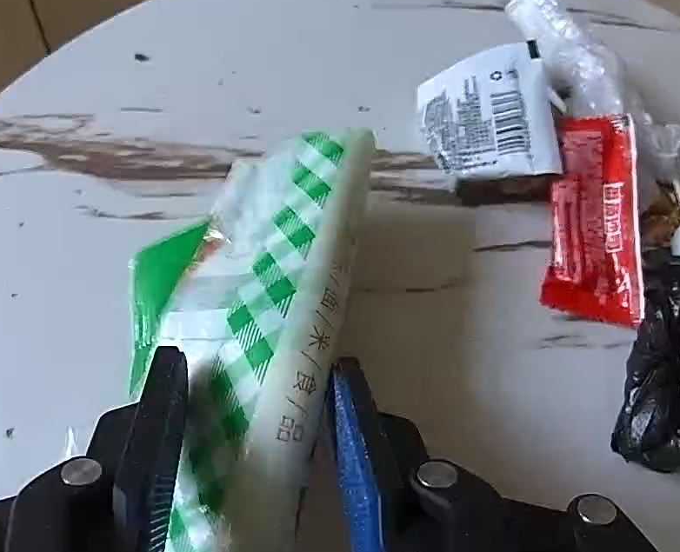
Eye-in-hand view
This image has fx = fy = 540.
If I'm looking through this camera, how far away is the table at pixel (9, 322) (centimeters)? Tell me briefly.
Answer:
Somewhere near 15.8 cm.
Distance from the green-checked packet at pixel (278, 312) to the table at pixel (9, 322) (centimeters)? Tell me briefly.
Answer:
Close to 10.2 cm.
What's the depth to the green-checked packet at pixel (278, 312) (centimeters)? Tell me briefly.
Answer:
Around 12.6 cm.
Can you measure the spot at (385, 79) to the spot at (172, 219) (centimeters)? Answer in a sentence.
Answer:
The distance is about 12.2 cm.
How far is the spot at (516, 188) from where the picture was taken (centimeters)? Answer in a sentence.
Answer:
The camera is 19.7 cm from the spot at (516, 188).
Order the spot at (385, 79) and the spot at (198, 195) by distance to the camera: which is closest? Tell me briefly.
Answer:
Looks like the spot at (198, 195).
What's the straight distance from the spot at (198, 195) over to the spot at (403, 360) (centimeters)? Tell me briefly.
Answer:
Looks like 9.7 cm.
What's the 3D distance the spot at (318, 122) to the spot at (516, 188) (centimeters)? Tell me briefly.
Answer:
Best guess: 8.6 cm.
